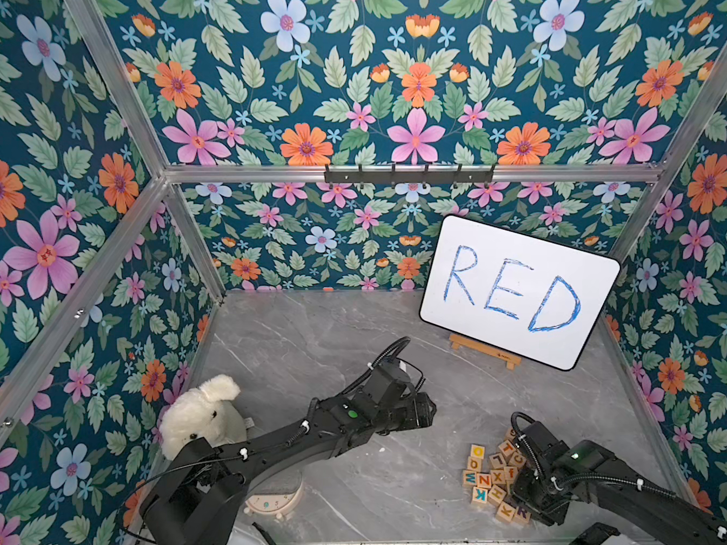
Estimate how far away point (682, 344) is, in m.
0.926
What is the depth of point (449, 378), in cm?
104.1
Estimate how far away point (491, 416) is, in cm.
96.9
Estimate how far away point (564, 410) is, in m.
0.981
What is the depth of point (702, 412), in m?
0.872
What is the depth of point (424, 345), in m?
1.103
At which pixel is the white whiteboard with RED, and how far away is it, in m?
(546, 313), 0.951 m
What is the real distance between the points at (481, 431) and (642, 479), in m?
0.420
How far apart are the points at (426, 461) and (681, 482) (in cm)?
59.8
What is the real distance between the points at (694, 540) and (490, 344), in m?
0.618
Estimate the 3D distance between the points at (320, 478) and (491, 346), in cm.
53.1
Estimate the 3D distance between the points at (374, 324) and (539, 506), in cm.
62.9
